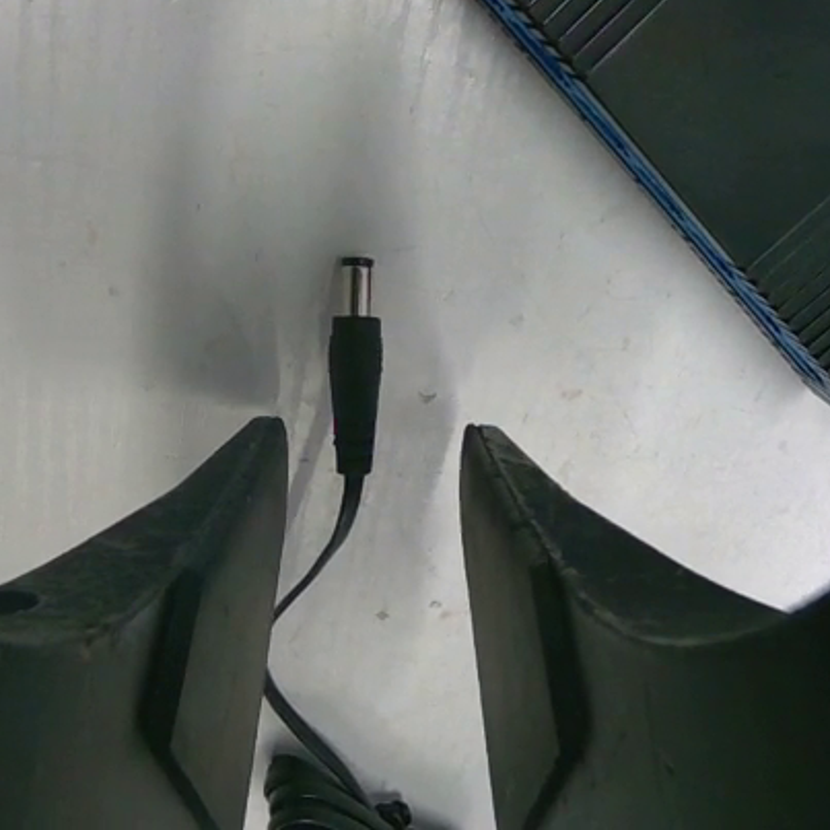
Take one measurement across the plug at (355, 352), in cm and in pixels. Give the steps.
True size ≈ 3.6 cm
Edges: (355, 258), (355, 476)
Apparent size = 476 - 258 = 218 px
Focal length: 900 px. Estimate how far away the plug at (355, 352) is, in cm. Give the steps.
Depth = focal length × true size / apparent size = 900 × 3.6 / 218 = 14.9 cm
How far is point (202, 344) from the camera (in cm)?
15.1
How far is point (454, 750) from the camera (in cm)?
20.3
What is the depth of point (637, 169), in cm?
13.2
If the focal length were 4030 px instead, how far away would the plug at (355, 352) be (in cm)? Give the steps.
Depth = focal length × true size / apparent size = 4030 × 3.6 / 218 = 66.6 cm
